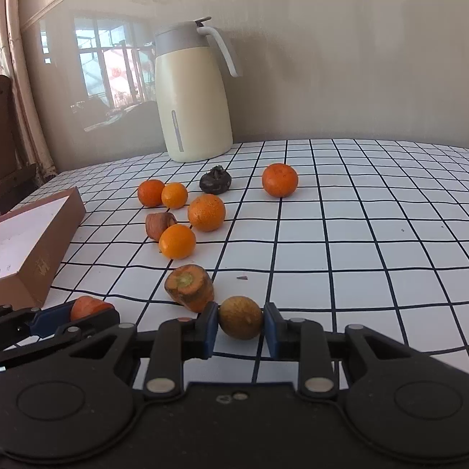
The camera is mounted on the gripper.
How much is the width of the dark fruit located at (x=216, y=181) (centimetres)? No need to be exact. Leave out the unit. 4
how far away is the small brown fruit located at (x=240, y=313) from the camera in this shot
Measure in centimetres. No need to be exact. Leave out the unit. 13
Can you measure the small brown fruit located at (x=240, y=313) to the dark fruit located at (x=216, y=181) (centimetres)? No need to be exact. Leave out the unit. 24
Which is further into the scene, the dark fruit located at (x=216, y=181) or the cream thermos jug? cream thermos jug
